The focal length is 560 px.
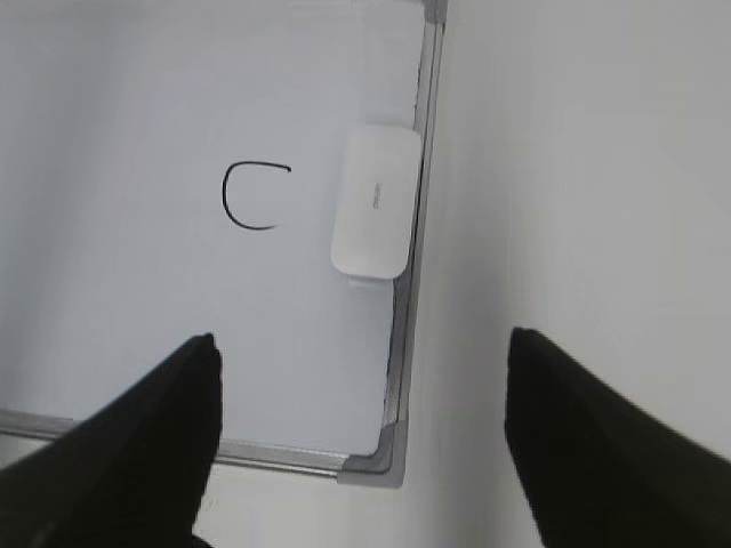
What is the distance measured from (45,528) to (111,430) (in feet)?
0.075

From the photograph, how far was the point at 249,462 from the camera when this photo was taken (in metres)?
0.417

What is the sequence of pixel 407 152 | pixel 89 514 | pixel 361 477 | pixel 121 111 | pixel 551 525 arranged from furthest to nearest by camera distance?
pixel 121 111 → pixel 407 152 → pixel 361 477 → pixel 551 525 → pixel 89 514

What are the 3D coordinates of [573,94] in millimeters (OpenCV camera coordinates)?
(185, -143, 506)

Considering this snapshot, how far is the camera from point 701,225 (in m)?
0.467

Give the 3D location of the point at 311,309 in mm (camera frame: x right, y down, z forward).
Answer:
(-45, 45, 446)

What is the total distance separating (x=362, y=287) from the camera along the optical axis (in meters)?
0.449

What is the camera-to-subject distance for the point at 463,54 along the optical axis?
0.522 meters

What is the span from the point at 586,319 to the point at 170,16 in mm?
462

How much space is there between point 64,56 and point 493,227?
424 millimetres

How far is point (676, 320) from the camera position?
1.457 feet

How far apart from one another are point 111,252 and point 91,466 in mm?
434

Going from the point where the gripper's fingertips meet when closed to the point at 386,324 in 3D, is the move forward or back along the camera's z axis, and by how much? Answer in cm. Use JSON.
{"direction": "forward", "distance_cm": 31.8}

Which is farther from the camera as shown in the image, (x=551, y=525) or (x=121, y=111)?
(x=121, y=111)

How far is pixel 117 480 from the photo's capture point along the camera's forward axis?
7.1 centimetres

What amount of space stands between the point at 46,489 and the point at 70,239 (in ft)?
1.503

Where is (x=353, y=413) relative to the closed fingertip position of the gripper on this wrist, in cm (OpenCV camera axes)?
(-1.0, 9.5, 29.9)

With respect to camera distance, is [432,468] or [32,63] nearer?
[432,468]

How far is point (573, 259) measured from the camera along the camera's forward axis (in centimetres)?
46.1

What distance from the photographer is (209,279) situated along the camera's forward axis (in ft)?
1.501

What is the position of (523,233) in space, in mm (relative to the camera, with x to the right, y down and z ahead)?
(130, -17, 469)

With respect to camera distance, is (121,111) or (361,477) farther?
(121,111)

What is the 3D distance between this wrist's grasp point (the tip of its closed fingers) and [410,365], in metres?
0.321

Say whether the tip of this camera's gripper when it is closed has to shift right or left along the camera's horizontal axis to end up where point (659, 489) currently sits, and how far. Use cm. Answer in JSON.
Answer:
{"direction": "right", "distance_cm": 3.6}

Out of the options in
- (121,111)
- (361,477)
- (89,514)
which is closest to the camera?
(89,514)

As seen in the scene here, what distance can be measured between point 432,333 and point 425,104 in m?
0.202

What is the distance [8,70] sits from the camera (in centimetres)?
52.4
